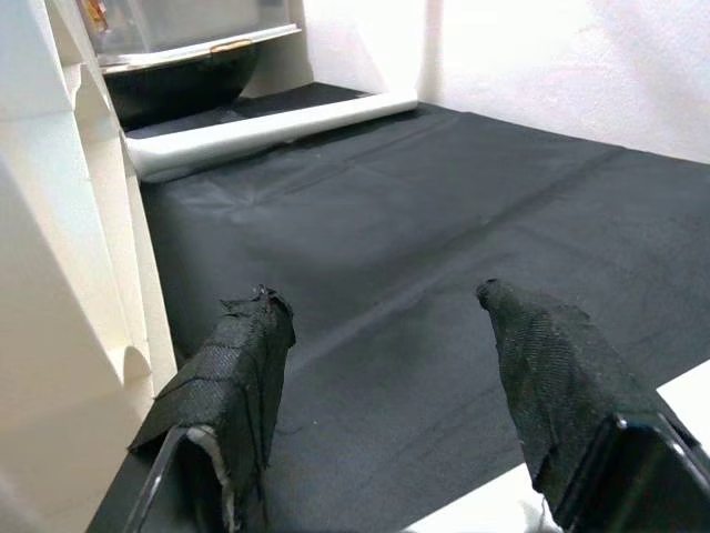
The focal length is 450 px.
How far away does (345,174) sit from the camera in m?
0.475

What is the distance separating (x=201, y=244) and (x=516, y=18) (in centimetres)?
49.8

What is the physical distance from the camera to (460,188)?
42.5 centimetres

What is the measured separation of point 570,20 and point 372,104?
0.256m

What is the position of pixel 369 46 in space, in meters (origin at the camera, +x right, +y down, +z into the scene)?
(0.027, -0.401, 0.821)

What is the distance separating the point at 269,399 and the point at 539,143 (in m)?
0.497

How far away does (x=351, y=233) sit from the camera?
0.371 meters

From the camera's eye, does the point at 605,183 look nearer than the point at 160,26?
Yes

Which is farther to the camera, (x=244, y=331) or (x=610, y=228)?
(x=610, y=228)

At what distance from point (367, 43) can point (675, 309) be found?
72.7 cm

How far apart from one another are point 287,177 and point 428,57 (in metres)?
0.388

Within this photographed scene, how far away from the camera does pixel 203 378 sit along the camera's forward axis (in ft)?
0.222

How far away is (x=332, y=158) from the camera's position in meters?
0.522

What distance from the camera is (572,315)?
0.081 meters

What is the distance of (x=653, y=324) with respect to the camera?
25.0cm

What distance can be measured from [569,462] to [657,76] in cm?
55.1

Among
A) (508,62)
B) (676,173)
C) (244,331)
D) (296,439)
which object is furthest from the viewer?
(508,62)

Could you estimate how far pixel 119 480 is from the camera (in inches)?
2.28

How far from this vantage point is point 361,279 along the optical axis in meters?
0.316

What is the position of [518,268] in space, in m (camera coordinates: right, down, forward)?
(0.112, 0.002, 0.308)

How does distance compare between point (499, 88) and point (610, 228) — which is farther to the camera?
point (499, 88)

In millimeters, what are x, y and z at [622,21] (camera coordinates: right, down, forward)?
(292, -265, 484)

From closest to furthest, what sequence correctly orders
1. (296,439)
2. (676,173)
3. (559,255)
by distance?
(296,439) < (559,255) < (676,173)
